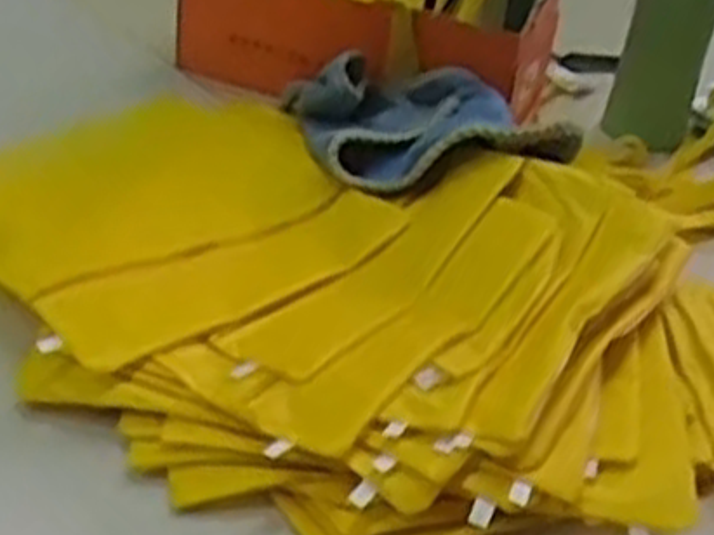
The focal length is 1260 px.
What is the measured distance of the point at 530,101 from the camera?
3.742 feet

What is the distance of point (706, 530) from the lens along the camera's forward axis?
71.8 cm

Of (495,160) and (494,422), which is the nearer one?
(494,422)

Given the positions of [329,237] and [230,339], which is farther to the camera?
[329,237]

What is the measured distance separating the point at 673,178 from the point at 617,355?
0.348 metres

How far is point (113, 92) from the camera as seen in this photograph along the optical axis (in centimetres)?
108.7

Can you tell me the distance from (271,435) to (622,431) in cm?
20.6

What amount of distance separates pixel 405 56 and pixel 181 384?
0.396m

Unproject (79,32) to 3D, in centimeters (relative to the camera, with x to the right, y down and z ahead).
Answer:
(-24.8, -20.9, 110.4)

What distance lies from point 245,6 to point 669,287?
426mm

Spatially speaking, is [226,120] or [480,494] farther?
[226,120]

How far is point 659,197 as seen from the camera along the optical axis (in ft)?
3.485

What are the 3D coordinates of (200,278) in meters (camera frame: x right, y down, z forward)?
(-0.101, 0.007, 0.809)

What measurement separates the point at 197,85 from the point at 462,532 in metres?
0.542

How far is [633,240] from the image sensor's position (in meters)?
0.858

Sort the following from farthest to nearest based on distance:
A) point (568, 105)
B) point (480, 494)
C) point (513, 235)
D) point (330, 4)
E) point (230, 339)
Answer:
point (568, 105), point (330, 4), point (513, 235), point (230, 339), point (480, 494)

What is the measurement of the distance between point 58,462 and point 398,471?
194 mm

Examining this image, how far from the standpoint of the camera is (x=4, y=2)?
3.639 ft

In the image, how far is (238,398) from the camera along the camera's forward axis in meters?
0.713

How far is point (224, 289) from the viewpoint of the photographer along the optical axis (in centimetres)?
81.5

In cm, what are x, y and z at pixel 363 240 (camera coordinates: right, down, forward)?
(0.5, -1.8, 85.6)

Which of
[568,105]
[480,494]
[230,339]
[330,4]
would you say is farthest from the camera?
[568,105]

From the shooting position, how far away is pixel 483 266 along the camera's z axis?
2.780ft
